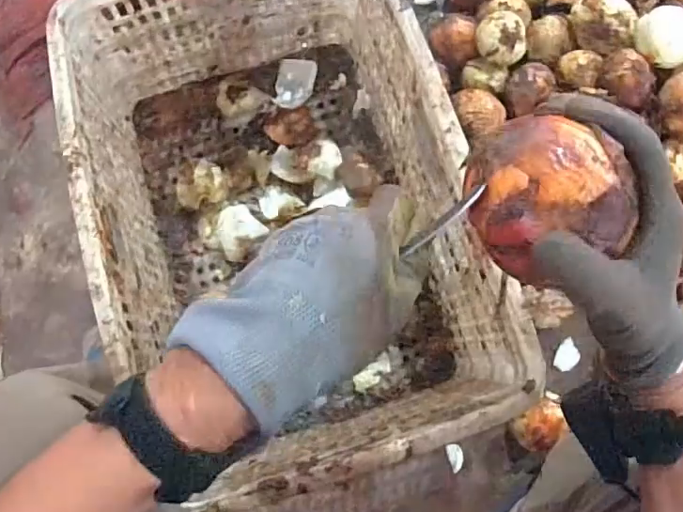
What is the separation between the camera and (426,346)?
28.12 inches

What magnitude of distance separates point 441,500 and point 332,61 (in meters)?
0.620

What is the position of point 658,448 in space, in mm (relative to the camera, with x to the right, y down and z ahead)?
(188, 116, 294)

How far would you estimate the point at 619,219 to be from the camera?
0.839 ft

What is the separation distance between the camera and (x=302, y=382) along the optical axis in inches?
9.95

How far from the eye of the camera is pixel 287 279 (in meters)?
0.268

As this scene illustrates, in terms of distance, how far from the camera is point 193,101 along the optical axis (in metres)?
0.766

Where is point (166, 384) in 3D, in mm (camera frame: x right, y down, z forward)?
(-80, 58, 249)

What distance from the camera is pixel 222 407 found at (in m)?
0.241

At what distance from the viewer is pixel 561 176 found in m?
0.253

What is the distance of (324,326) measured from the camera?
258mm

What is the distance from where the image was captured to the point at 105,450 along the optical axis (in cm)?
23.3

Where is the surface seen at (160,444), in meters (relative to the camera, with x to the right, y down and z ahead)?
(-0.081, 0.084, 0.238)
